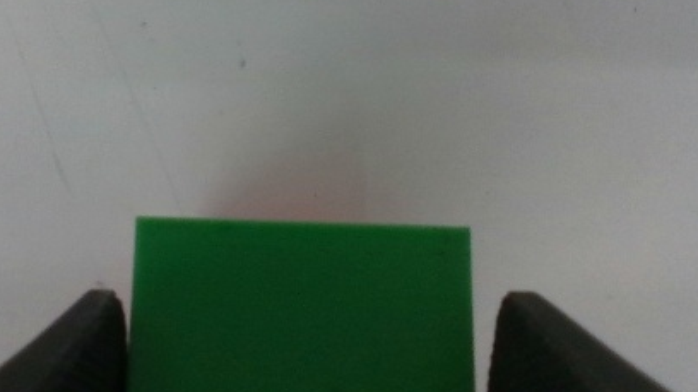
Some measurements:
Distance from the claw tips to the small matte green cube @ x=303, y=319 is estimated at 0.008 meters.
